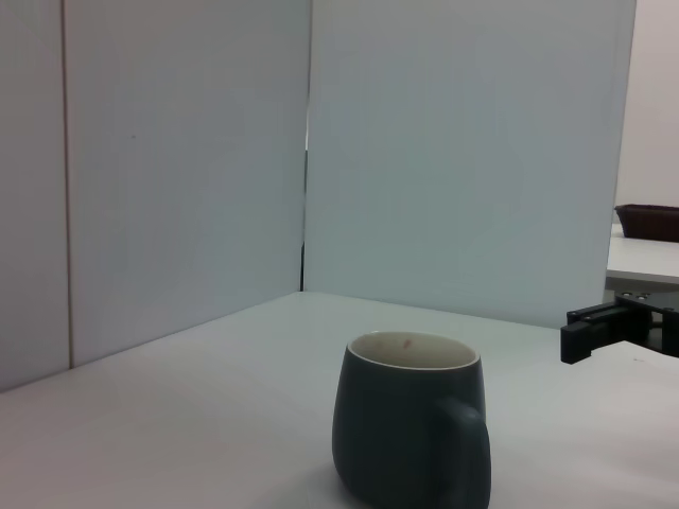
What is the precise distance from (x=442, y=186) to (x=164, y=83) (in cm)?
36.1

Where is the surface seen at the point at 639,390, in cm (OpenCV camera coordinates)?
(27.1, 11.8, 57.7)

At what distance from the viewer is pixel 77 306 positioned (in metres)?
0.578

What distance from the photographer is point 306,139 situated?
0.878 metres

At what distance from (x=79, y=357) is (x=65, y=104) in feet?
0.731

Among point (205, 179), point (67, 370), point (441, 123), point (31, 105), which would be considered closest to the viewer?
point (31, 105)

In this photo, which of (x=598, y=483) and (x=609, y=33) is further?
(x=609, y=33)

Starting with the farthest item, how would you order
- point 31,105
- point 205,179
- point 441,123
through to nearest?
point 441,123 > point 205,179 > point 31,105

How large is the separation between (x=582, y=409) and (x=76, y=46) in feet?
1.676

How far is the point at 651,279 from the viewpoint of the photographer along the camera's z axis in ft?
5.141

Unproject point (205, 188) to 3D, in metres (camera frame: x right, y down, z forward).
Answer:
(-0.139, -0.075, 0.706)

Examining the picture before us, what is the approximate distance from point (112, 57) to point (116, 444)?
0.333m

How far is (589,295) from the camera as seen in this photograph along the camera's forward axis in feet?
2.497

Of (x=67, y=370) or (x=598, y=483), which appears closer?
(x=598, y=483)

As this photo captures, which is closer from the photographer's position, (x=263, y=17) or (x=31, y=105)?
(x=31, y=105)

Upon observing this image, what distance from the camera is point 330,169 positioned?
2.876 ft

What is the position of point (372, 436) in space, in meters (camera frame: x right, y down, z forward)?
(0.023, 0.102, 0.368)

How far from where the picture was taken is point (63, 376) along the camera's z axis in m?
0.562

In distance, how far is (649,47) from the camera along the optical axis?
8.606ft

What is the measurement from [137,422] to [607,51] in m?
0.611

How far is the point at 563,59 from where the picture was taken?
2.405ft

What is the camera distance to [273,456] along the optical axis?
0.431 meters

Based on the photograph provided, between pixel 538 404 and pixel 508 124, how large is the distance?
364mm
